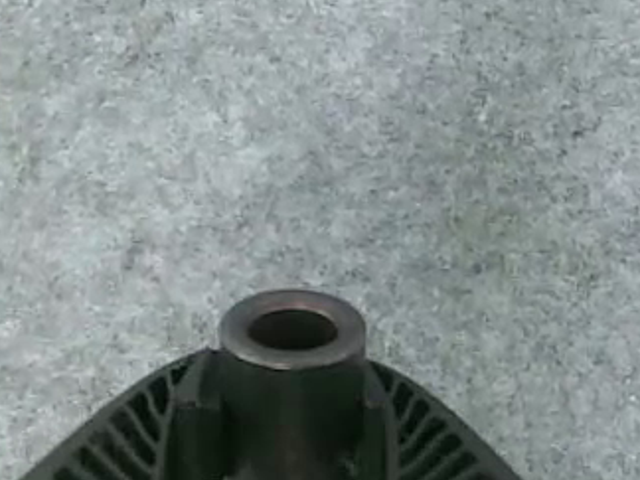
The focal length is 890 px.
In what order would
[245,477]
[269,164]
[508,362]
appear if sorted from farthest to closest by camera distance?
1. [269,164]
2. [508,362]
3. [245,477]

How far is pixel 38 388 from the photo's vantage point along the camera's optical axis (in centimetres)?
27.8

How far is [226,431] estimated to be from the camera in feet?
0.420

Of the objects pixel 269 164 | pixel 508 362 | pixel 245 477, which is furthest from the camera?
pixel 269 164

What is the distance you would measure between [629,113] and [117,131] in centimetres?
16.9

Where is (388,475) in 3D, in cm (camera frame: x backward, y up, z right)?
(-11.1, -2.9, 0.8)

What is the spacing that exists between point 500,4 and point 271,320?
20.3 centimetres

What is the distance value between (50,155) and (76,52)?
0.038 m

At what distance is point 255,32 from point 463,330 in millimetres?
124

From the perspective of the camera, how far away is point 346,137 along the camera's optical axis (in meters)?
0.293

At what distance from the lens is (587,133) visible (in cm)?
28.7

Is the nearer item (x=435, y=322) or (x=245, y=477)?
(x=245, y=477)

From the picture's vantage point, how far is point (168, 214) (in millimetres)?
290

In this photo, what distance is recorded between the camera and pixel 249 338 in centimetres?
13.0

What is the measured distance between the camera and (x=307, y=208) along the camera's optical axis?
0.287m

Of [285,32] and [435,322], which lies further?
[285,32]

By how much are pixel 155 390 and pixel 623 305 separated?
186mm

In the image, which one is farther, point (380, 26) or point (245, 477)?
point (380, 26)

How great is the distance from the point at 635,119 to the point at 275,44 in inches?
4.79

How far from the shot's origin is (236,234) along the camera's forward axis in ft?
0.940

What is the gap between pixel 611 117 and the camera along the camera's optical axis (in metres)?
0.287

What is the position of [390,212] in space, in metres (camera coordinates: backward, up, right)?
(-0.285, 0.009, 0.022)

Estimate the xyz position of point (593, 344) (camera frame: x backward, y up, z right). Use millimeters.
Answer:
(-268, -32, 83)
